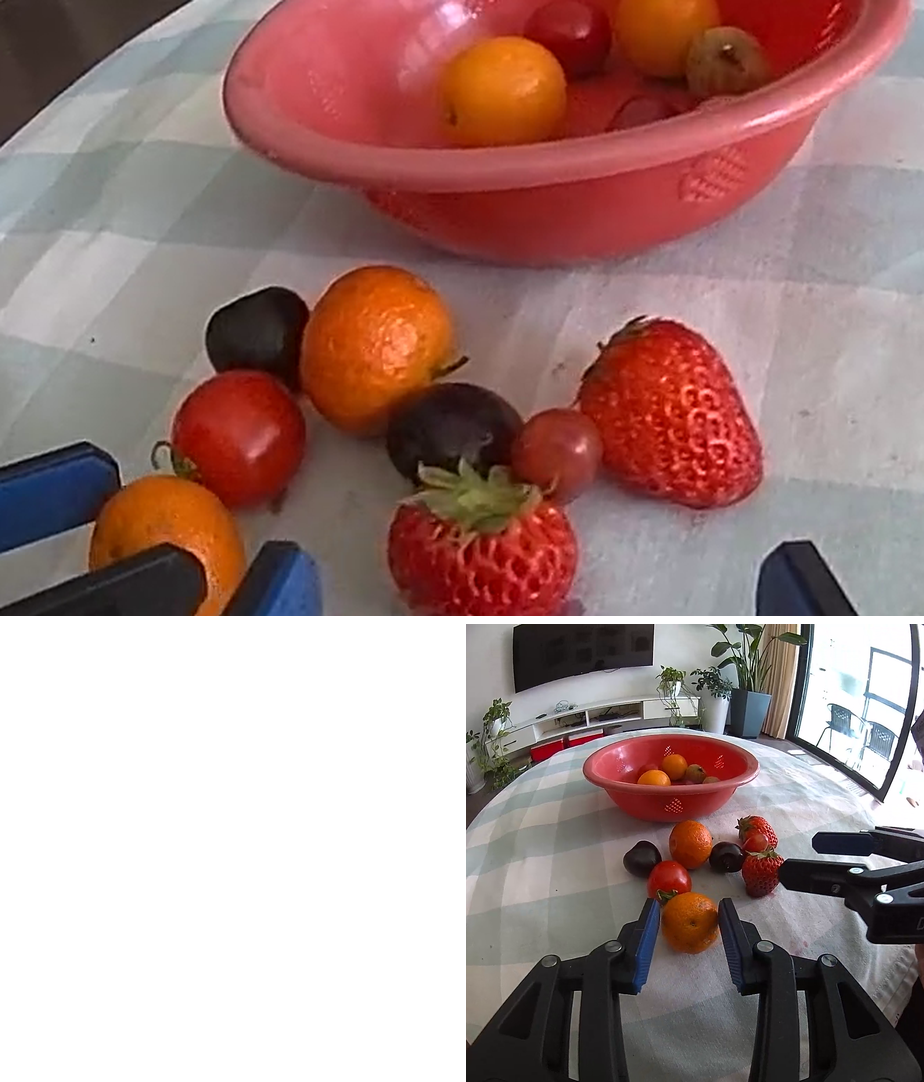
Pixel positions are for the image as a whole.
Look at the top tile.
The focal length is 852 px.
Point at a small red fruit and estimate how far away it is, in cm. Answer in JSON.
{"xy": [555, 450], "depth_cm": 16.3}
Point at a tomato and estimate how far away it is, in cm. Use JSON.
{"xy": [236, 439], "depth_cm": 19.0}
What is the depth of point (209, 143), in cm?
34.7
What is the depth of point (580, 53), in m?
0.274
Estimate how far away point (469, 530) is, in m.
0.148
